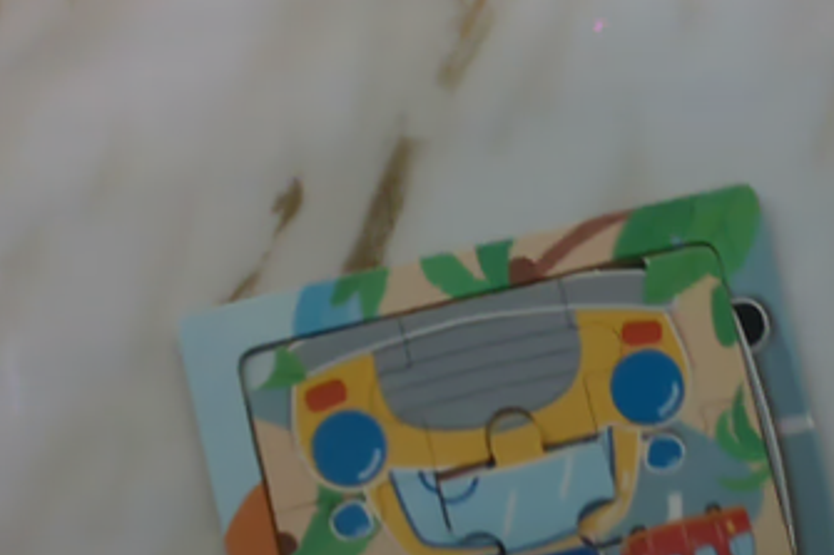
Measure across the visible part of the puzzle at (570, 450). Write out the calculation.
Actual size ≈ 14.5 cm
Endpoints: (227, 528), (803, 399)
Size in the image = sqrt((803 - 227)^2 + (528 - 399)^2) = 590 px
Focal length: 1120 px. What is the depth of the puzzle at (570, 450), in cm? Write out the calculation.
Depth = focal length * actual size / size in the image = 1120 * 14.5 / 590 = 27.5 cm
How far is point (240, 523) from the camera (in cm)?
27.5
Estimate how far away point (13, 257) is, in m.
0.280
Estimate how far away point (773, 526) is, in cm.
27.7
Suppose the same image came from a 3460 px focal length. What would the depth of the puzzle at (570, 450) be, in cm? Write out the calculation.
Depth = focal length * actual size / size in the image = 3460 * 14.5 / 590 = 85.0 cm
